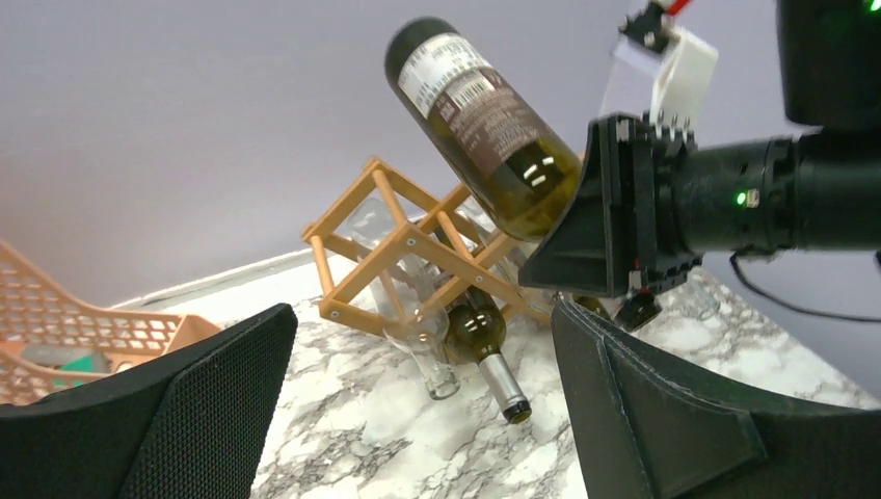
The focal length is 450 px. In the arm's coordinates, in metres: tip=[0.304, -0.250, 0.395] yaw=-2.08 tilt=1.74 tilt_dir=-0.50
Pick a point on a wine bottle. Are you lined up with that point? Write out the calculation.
Wine bottle: pixel (478, 330)
Where the gripper would land if lowered straight down: below the picture
Error right in the picture ≈ 0.067 m
Error up in the picture ≈ 0.223 m
Picture right, in the arm's axes = (cos(yaw), sin(yaw)) = (cos(-2.08), sin(-2.08)) = (-0.487, -0.873)
Picture up, in the arm's axes = (-sin(yaw), cos(yaw)) = (0.873, -0.487)
Move = error right · picture right + error up · picture up = 0.067 · (-0.487, -0.873) + 0.223 · (0.873, -0.487) = (0.162, -0.167) m
Target = tip + move = (0.304, -0.250) + (0.162, -0.167) = (0.466, -0.417) m
Distance to move = √(0.162² + (-0.167)²) = 0.233 m
Lined up (within 0.02 m)? 0.233 ≥ 0.02, so no
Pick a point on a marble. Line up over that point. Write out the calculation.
Marble: pixel (368, 442)
Where the gripper would land if lowered straight down: below the picture
Error right in the picture ≈ -0.048 m
Error up in the picture ≈ 0.143 m
Picture right, in the arm's axes = (cos(yaw), sin(yaw)) = (cos(-2.08), sin(-2.08)) = (-0.487, -0.873)
Picture up, in the arm's axes = (-sin(yaw), cos(yaw)) = (0.873, -0.487)
Move = error right · picture right + error up · picture up = -0.048 · (-0.487, -0.873) + 0.143 · (0.873, -0.487) = (0.148, -0.028) m
Target = tip + move = (0.304, -0.250) + (0.148, -0.028) = (0.452, -0.278) m
Distance to move = √(0.148² + (-0.028)²) = 0.151 m
Lined up to begin with (within 0.02 m)? 0.151 ≥ 0.02, so no
